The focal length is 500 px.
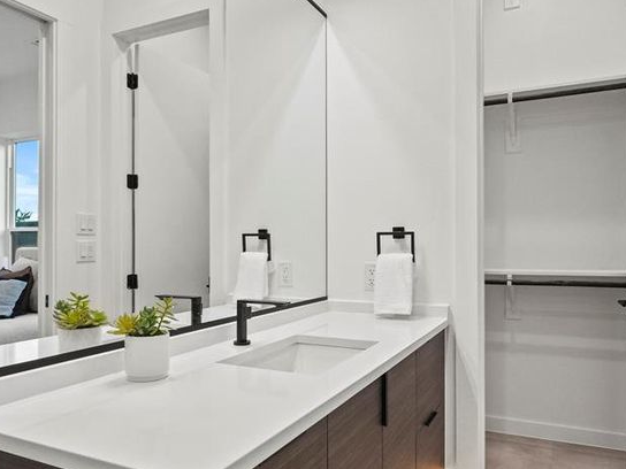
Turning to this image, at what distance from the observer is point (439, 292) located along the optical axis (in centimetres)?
194

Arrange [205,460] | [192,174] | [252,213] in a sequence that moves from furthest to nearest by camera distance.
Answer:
1. [252,213]
2. [192,174]
3. [205,460]

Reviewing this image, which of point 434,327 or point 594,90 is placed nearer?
point 434,327

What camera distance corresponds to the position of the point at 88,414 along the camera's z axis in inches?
36.0

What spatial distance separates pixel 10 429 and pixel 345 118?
1.70m

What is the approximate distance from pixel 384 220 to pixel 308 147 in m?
0.46

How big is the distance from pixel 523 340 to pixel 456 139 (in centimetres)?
148

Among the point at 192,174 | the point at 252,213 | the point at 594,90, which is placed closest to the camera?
the point at 192,174

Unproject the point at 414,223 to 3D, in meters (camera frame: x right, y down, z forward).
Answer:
(0.42, -0.04, 2.00)

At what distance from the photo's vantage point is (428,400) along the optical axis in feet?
5.48

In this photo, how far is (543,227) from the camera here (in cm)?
274

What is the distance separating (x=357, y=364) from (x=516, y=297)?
1.92m

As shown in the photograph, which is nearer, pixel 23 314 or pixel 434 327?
pixel 23 314

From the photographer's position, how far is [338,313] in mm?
2128

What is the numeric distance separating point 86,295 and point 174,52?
746mm

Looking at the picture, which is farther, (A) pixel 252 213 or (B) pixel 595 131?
(B) pixel 595 131

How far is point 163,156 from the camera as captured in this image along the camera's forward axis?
4.84 ft

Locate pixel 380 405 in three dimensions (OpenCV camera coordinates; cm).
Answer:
(18, 44, 126)

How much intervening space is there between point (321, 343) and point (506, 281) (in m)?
1.47

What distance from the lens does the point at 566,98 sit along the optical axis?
2678mm

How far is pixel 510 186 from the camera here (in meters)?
2.82

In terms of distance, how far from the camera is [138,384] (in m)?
1.11

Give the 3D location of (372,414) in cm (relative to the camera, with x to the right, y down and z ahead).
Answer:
(15, 45, 121)
